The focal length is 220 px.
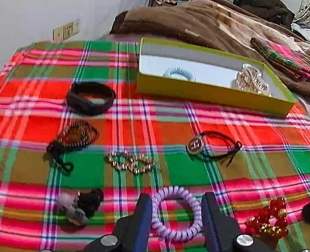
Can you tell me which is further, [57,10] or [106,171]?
[57,10]

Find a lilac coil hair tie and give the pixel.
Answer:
(175,214)

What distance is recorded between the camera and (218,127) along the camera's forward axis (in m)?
0.286

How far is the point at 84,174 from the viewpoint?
20.0 centimetres

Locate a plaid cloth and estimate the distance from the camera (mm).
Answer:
(249, 126), 300 mm

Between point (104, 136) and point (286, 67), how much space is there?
701mm

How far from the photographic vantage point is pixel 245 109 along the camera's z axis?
0.334 meters

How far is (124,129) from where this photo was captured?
255 millimetres

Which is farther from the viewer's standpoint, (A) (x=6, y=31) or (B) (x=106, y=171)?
(A) (x=6, y=31)

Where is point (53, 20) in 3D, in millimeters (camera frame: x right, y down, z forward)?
(-555, -573, 979)

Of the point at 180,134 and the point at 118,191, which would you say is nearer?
the point at 118,191

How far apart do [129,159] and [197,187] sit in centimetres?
7.5

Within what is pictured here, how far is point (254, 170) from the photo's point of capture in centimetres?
23.8

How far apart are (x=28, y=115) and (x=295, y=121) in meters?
0.431

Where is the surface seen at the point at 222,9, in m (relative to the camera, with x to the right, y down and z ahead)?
(0.358, -0.661, 1.048)

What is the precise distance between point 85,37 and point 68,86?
48.68 inches

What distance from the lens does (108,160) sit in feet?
0.714

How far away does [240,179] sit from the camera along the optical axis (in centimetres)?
22.2

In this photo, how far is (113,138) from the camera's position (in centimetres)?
24.2
